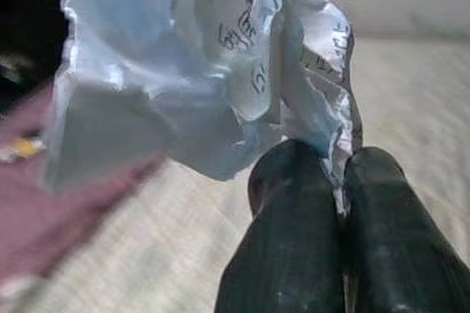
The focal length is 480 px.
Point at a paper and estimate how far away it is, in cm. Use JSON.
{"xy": [204, 53], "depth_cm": 9.3}
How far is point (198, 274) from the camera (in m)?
0.623
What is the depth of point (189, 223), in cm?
71.1
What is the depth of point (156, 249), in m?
0.669
